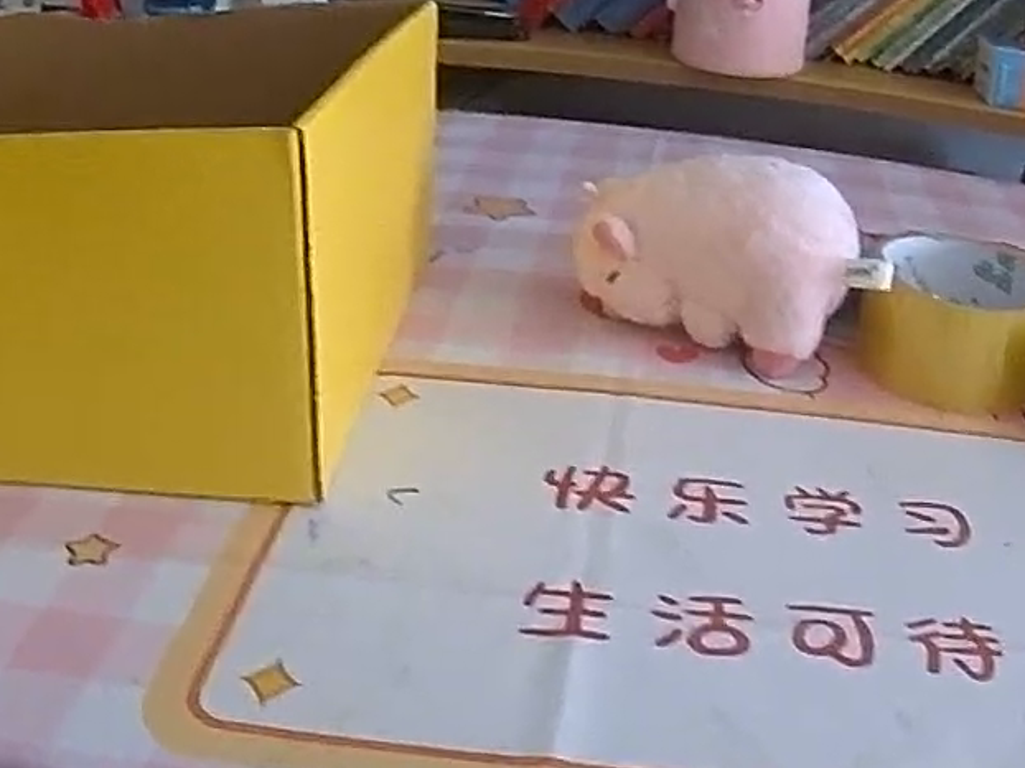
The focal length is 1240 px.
**Question:** To bring the pink plush pig into the middle of the view after focusing on the yellow tape roll, should I tell the operator to pan right or left? Format: JSON
**Answer:** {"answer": "left"}

**Question:** Which way should I push the yellow tape roll to get it farther from the pink plush pig: left or right, from the camera's view? Format: JSON
**Answer:** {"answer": "right"}

